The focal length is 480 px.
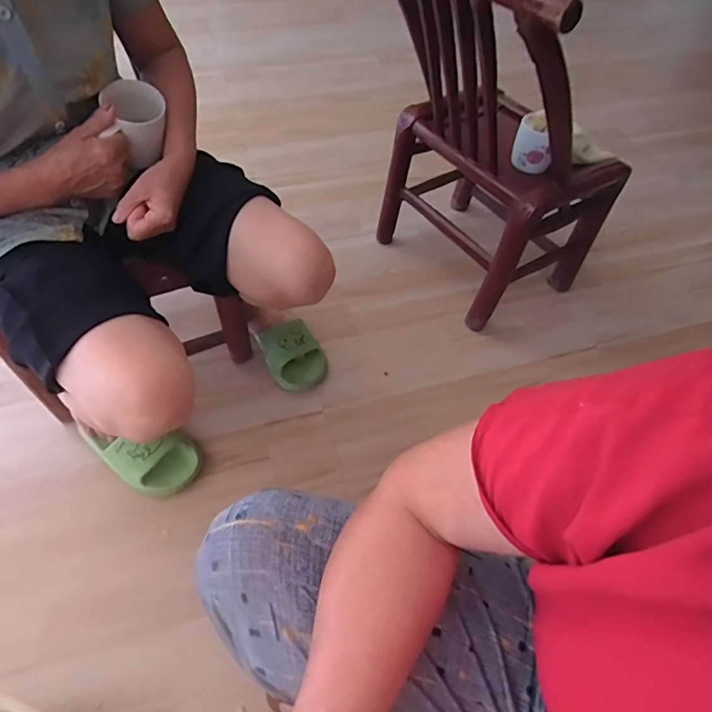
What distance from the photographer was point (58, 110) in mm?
528

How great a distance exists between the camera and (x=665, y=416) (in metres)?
0.216

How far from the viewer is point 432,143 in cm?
93.6

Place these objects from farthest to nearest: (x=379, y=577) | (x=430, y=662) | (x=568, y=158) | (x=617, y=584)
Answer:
(x=568, y=158), (x=430, y=662), (x=379, y=577), (x=617, y=584)

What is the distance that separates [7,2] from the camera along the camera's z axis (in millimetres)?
438

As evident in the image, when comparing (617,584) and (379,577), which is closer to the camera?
(617,584)

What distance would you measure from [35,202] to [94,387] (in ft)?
0.811

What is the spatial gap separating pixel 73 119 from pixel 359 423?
2.108ft

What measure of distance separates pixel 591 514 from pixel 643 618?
0.043 meters

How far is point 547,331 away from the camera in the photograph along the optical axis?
1.059 metres

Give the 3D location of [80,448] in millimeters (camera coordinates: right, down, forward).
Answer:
(-479, 160, 829)

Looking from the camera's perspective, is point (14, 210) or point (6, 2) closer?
point (6, 2)

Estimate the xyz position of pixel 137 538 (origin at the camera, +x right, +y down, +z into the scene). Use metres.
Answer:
(-0.346, 0.286, 0.768)

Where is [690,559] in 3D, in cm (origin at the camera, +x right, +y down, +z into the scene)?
(12.7, 7.7, 20.0)

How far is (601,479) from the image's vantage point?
0.239 m

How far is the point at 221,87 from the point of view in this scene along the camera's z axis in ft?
5.449

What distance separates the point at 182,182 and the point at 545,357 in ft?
2.608

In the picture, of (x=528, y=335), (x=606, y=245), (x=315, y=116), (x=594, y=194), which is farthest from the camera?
(x=315, y=116)

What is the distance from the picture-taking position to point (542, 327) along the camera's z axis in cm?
106.3

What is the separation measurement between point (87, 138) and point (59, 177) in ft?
0.188

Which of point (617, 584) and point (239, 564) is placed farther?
point (239, 564)

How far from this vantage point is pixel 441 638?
407 millimetres

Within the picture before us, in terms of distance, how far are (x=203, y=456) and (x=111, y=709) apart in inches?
13.76
